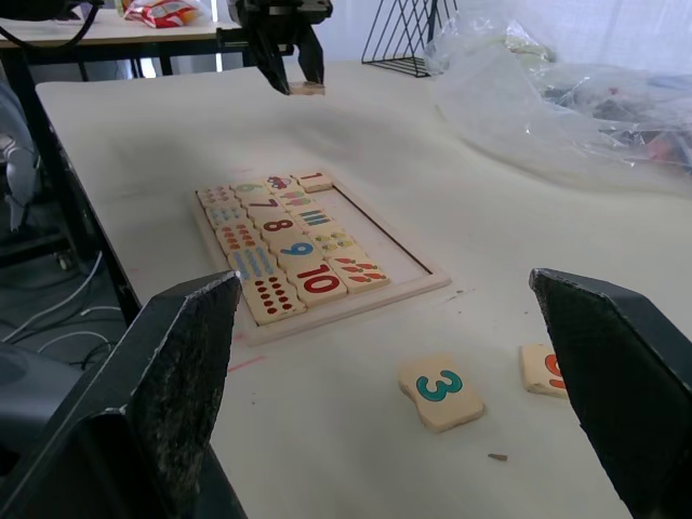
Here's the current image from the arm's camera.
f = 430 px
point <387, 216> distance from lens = 337 mm.
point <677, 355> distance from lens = 62 mm.
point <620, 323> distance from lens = 70 mm.
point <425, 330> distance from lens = 231 mm.
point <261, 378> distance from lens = 200 mm.
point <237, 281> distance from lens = 106 mm.
